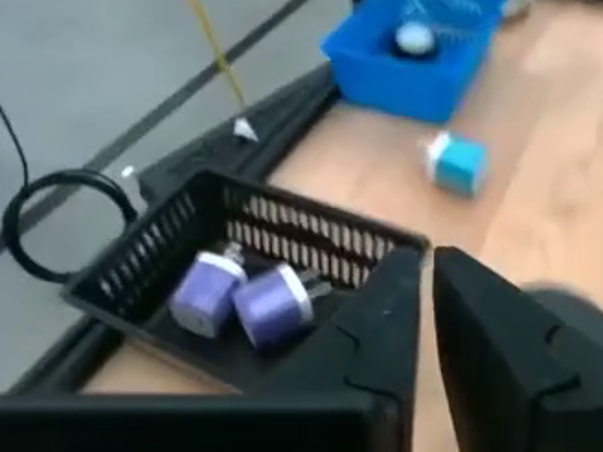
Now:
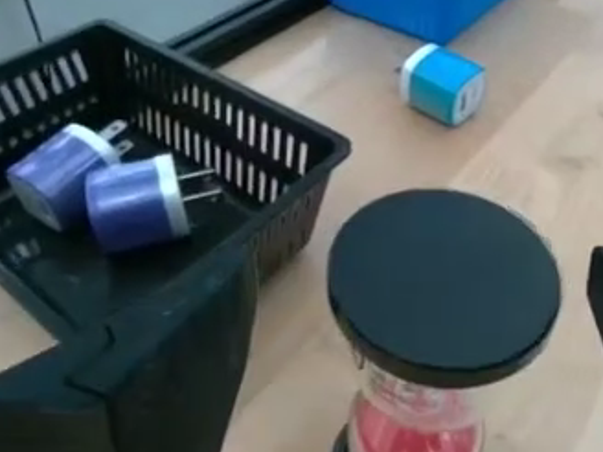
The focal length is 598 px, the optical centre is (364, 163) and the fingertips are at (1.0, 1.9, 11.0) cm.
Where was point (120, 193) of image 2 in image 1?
[265, 303]
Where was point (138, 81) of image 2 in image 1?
[240, 210]
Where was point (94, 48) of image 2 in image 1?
[198, 188]
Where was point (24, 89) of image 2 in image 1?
[158, 232]
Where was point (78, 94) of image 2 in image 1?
[190, 225]
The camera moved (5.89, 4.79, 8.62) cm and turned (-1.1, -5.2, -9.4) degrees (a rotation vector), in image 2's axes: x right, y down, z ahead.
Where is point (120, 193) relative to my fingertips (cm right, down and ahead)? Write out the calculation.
Match in image 1: (265, 303)
Lens distortion: small
Corrected for the turn = (265, 303) rotated by (1.1, 5.2, 9.4) degrees = (300, 276)
Disparity in x = 300 - 120 = 180 px
Pixels from centre = 300 - 364 = -64 px
Depth = (focal length × move right - pixels from centre × move ahead) / disparity = (598 × 5.89 - (-64) × 8.62) / 180 = (3522.22 - (-551.68)) / 180 = 4073.9 / 180 = 22.6 cm
Right of the camera = (x - centre x) × depth / focal length = (120 - 364) × 22.6 / 598 = -9.2 cm
Down from the camera = (y - centre y) × depth / focal length = (193 - 163) × 22.6 / 598 = 1.1 cm
Offset = (right, down, depth) - fingertips = (-9.2, 1.1, 22.6) - (1.0, 1.9, 11.0) = (-10.2, -0.8, 11.6) cm
Is that point where the fingertips would close? no
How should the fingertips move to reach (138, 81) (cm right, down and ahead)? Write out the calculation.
Match in image 1: (240, 210)
Lens distortion: small
Corrected for the turn = (240, 210) rotated by (1.1, 5.2, 9.4) degrees = (291, 182)
Disparity in x = 291 - 138 = 153 px
Pixels from centre = 291 - 364 = -73 px
Depth = (focal length × move right - pixels from centre × move ahead) / disparity = (598 × 5.89 - (-73) × 8.62) / 153 = (3522.22 - (-629.26)) / 153 = 4151.48 / 153 = 27.1 cm
Right of the camera = (x - centre x) × depth / focal length = (138 - 364) × 27.1 / 598 = -10.2 cm
Down from the camera = (y - centre y) × depth / focal length = (81 - 163) × 27.1 / 598 = -3.7 cm
Offset = (right, down, depth) - fingertips = (-10.2, -3.7, 27.1) - (1.0, 1.9, 11.0) = (-11.2, -5.6, 16.1) cm
Is that point where the fingertips would close? no
